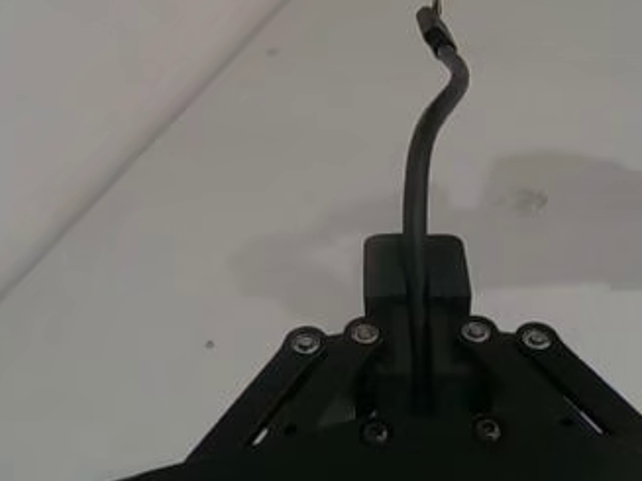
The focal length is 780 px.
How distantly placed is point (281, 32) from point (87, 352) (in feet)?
1.076

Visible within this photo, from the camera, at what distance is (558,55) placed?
49.8 cm

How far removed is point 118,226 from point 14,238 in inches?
2.60

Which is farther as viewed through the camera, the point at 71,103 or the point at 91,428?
the point at 71,103

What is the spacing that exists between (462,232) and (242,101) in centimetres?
23.8

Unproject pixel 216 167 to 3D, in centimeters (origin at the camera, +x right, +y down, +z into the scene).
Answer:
(-6.9, -4.9, 52.6)

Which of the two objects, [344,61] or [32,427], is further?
[344,61]

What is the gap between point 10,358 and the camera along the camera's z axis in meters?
0.455

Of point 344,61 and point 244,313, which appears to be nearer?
point 244,313

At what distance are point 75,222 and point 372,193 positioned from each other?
0.714 feet

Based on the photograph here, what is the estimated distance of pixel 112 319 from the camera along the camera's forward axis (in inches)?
17.79

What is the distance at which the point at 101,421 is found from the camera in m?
0.400

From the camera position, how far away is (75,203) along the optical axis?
0.549 meters

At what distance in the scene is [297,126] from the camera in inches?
21.00

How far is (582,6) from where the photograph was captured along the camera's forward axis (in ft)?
1.745

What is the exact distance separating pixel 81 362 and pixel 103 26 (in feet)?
0.808

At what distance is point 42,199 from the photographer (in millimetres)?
527

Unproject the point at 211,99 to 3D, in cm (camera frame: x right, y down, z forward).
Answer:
(-8.3, -10.8, 59.5)

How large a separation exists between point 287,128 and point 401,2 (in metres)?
0.172

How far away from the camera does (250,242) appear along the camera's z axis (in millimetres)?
461

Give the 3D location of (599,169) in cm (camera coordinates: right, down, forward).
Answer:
(15.3, -3.9, 41.3)
